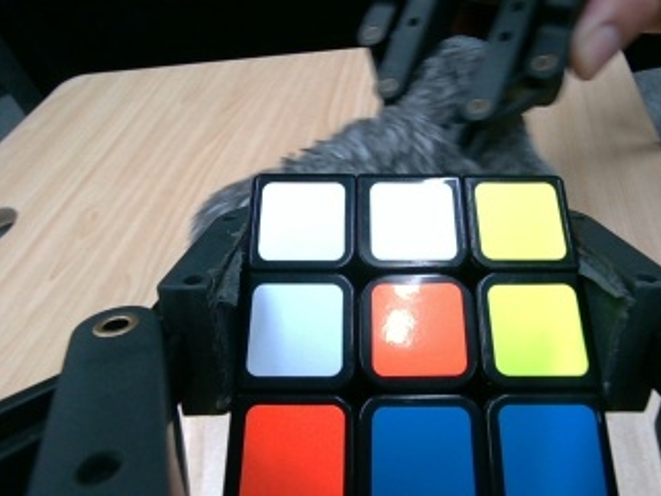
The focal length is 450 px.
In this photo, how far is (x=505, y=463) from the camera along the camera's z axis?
0.071 m

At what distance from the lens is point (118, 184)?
0.395 meters

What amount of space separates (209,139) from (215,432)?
0.879ft

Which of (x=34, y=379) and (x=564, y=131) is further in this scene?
(x=564, y=131)

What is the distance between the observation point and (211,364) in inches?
3.13

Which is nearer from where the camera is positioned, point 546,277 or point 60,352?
point 546,277

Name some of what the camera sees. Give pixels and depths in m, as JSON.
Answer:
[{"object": "cube", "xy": [418, 331], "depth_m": 0.081}]

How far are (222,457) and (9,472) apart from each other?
17.0 centimetres

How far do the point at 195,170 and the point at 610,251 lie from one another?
352 mm

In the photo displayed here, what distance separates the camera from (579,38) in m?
0.136

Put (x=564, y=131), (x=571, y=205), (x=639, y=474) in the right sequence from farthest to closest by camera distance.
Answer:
(x=564, y=131), (x=571, y=205), (x=639, y=474)

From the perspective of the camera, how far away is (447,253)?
0.281 feet

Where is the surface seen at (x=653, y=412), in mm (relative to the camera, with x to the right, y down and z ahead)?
(143, 73, 185)

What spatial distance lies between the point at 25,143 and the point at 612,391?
0.563 metres

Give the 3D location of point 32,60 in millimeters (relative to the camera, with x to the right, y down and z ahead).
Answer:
(-843, -532, 1346)

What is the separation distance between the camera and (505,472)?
0.071 m

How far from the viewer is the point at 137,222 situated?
356 millimetres

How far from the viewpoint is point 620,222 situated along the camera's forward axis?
9.97 inches
